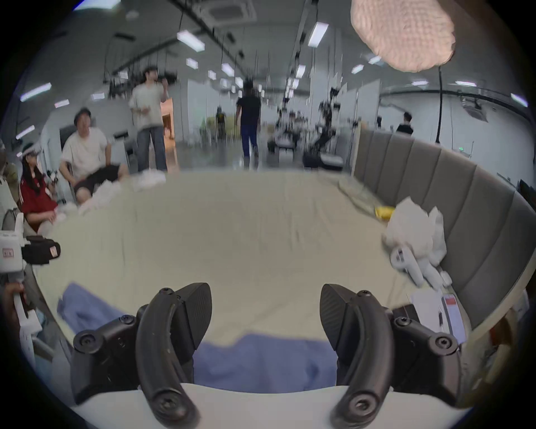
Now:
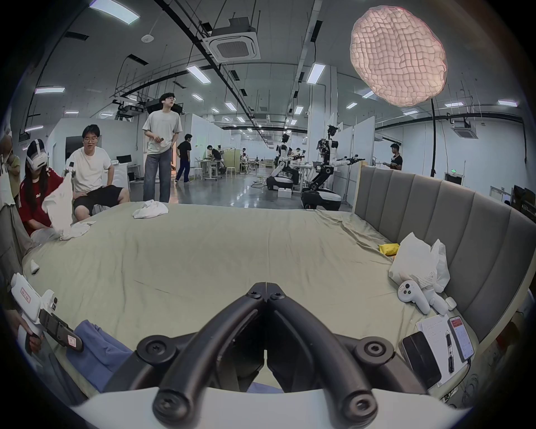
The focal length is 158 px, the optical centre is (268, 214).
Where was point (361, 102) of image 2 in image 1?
[366, 67]
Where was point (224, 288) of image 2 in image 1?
[215, 247]
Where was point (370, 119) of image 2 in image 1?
[374, 83]
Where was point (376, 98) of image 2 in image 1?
[383, 65]
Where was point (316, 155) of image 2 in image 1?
[318, 117]
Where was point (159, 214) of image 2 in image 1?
[157, 184]
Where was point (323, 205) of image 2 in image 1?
[324, 167]
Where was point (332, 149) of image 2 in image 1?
[334, 111]
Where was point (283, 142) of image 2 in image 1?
[284, 104]
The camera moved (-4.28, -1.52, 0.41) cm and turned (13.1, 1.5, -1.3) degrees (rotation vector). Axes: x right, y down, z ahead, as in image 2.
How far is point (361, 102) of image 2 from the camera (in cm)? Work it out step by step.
Match in image 1: (366, 67)
Lens distortion: too large to triangulate
Depth by eye ≈ 494.9 cm
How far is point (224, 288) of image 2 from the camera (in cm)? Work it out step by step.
Match in image 1: (215, 247)
Lens distortion: too large to triangulate
Depth by eye ≈ 37.3 cm
